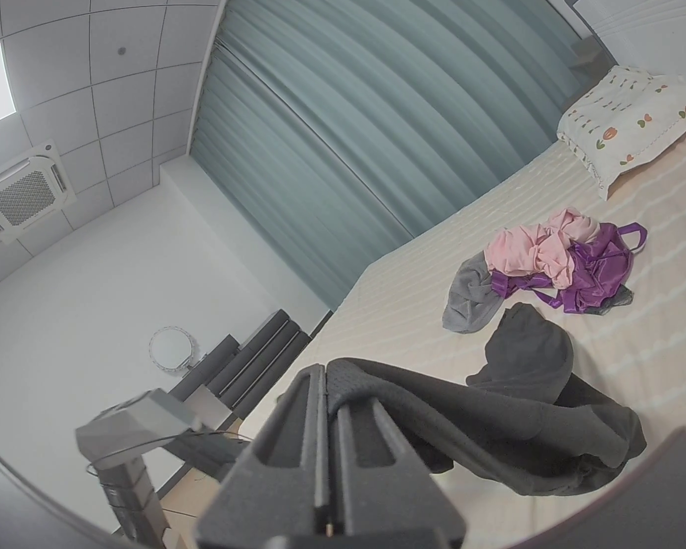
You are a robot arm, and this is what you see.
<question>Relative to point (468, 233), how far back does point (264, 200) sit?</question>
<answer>159 cm</answer>
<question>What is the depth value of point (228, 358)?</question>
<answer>253 cm</answer>
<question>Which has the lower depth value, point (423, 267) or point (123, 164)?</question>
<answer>point (423, 267)</answer>
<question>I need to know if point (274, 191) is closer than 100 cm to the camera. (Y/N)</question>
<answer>N</answer>
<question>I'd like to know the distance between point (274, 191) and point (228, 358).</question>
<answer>183 cm</answer>
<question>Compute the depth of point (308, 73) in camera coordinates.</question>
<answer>152 cm</answer>
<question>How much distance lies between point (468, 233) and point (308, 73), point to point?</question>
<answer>159 cm</answer>
